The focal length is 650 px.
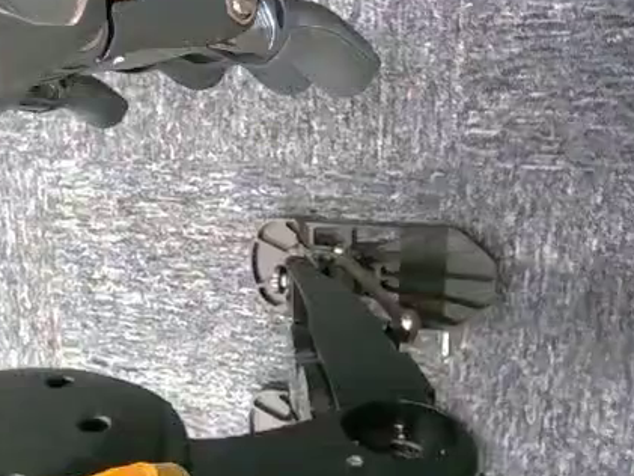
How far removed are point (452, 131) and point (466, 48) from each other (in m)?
0.072

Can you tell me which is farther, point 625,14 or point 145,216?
point 145,216

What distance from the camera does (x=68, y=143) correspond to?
74.7 cm

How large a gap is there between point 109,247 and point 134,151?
127 millimetres

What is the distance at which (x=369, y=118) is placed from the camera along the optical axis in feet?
2.071

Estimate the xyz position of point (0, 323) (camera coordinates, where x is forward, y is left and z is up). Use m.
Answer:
(0.847, 0.444, -0.120)

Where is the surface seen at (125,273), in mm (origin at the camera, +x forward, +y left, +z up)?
(761, 234, -43)

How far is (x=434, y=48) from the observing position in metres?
0.600

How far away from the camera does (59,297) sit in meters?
0.803

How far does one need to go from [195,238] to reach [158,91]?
16.9 cm

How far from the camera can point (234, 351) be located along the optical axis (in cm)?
73.9

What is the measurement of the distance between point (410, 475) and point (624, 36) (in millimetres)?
444

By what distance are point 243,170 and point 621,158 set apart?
1.120ft

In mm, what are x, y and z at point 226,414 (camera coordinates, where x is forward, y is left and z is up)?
(763, 109, -212)

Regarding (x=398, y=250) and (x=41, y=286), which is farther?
(x=41, y=286)

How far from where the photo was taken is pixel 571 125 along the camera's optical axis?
0.579 metres

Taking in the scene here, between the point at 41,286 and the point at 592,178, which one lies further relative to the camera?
the point at 41,286

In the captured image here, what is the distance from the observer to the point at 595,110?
1.875 feet

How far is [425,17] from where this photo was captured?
0.597 meters

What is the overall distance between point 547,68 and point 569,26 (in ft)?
0.116

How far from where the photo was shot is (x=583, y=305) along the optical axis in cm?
60.8
